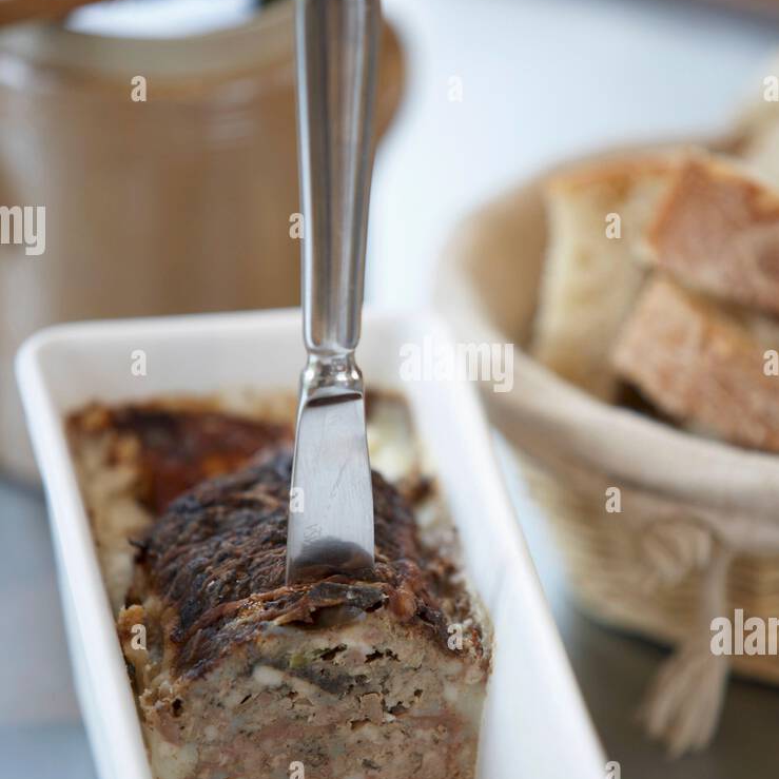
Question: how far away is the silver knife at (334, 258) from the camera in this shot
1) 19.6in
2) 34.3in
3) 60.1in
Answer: 1)

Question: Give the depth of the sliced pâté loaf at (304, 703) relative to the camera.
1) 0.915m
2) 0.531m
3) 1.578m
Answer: 2)

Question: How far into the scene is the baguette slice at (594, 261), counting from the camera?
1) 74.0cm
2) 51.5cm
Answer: 1)

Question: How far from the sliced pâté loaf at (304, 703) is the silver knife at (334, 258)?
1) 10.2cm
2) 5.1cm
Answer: 1)

